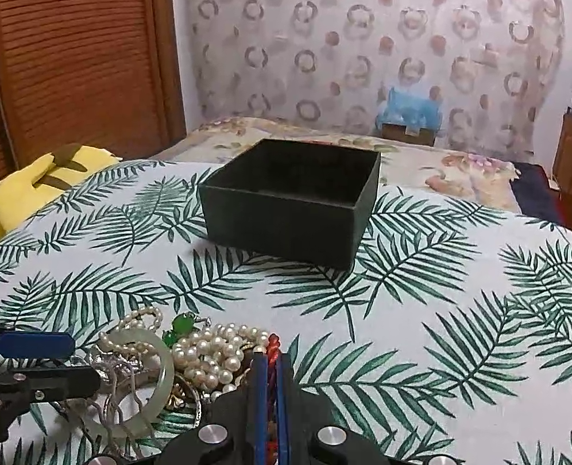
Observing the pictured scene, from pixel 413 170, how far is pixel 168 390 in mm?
1165

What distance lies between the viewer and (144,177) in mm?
454

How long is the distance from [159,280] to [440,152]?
131.0 centimetres

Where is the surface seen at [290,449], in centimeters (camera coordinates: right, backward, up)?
(0.2, -7.1, -5.0)

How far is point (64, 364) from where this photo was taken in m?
0.195

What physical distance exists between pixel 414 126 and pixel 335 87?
0.536 m

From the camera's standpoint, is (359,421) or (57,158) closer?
(359,421)

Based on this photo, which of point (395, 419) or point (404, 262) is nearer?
point (395, 419)

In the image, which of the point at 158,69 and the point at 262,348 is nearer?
the point at 262,348

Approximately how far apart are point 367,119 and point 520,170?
1071 mm

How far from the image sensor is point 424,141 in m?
1.800

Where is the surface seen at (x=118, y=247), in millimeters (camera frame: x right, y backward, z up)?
(-161, -314, -11)

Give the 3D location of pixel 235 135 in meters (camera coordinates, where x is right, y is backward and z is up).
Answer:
(-0.203, -1.400, 0.396)

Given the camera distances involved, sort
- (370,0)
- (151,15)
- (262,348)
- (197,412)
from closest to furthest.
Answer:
(197,412), (262,348), (151,15), (370,0)

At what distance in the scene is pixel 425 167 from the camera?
3.905 ft

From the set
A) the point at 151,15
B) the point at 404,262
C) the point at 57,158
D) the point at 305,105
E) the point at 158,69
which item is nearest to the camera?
the point at 404,262

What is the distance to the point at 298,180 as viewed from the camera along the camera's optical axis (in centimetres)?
37.9

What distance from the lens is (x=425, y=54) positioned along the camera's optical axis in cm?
176.2

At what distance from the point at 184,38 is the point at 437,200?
2.324 meters

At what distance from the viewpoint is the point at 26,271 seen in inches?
11.41

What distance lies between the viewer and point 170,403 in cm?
17.0

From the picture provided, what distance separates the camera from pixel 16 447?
136 mm

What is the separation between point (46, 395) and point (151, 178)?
0.357 meters
